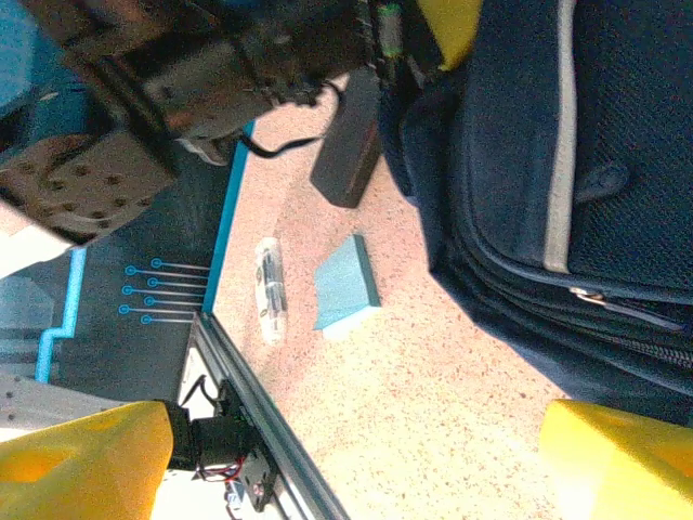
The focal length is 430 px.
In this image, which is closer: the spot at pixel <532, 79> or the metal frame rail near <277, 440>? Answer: the spot at pixel <532, 79>
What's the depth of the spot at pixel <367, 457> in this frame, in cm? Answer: 36.8 cm
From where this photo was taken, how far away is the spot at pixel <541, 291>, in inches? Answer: 7.8 in
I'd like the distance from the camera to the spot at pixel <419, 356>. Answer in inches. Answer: 13.0 in
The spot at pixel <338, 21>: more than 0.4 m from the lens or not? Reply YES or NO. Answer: NO
